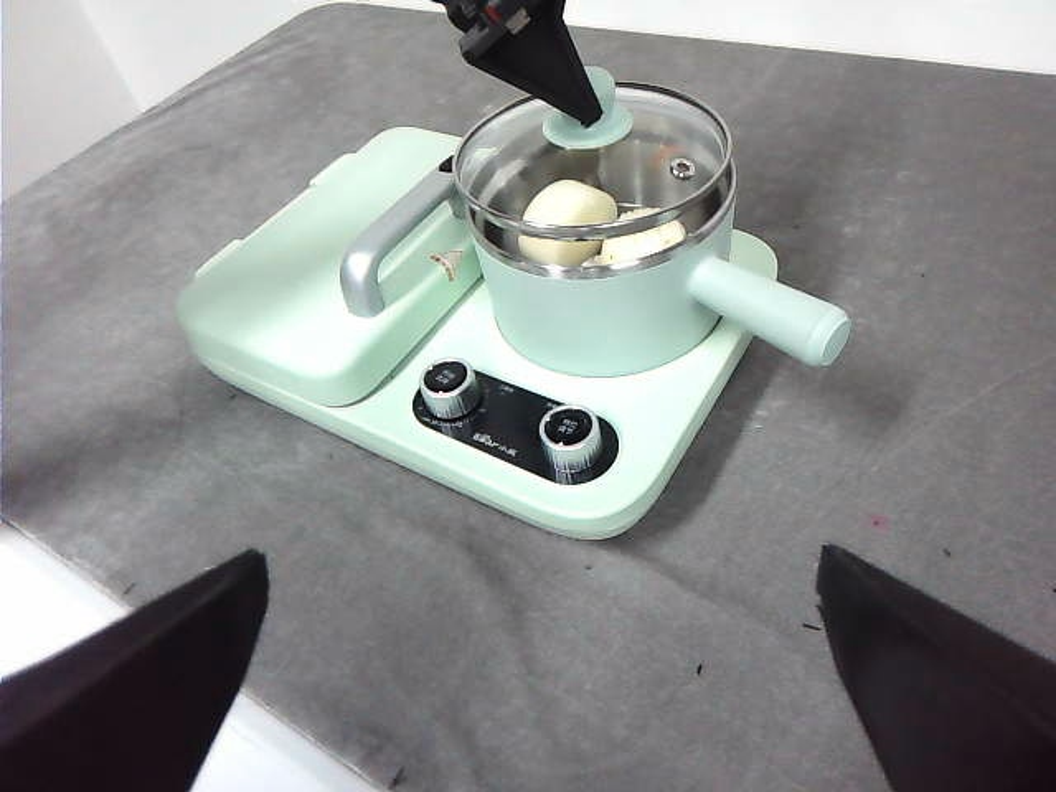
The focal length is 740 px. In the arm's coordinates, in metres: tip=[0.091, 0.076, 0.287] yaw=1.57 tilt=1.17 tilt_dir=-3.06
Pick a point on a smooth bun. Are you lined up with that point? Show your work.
Smooth bun: pixel (565, 208)
Where the gripper would land if lowered vertically: below the picture
Offset right in the picture ≈ -0.009 m
Offset up in the picture ≈ 0.312 m
Picture right, in the arm's axes = (cos(yaw), sin(yaw)) = (cos(1.57), sin(1.57)) = (0.001, 1.000)
Picture up, in the arm's axes = (-sin(yaw), cos(yaw)) = (-1.000, 0.001)
Move = offset right × picture right + offset up × picture up = -0.009 × (0.001, 1.000) + 0.312 × (-1.000, 0.001) = (-0.312, -0.009) m
New position = tip + move = (0.091, 0.076) + (-0.312, -0.009) = (-0.221, 0.067) m
Length of the move = √((-0.312)² + (-0.009)²) = 0.312 m
Lined up (within 0.02 m)? 0.312 ≥ 0.02, so no
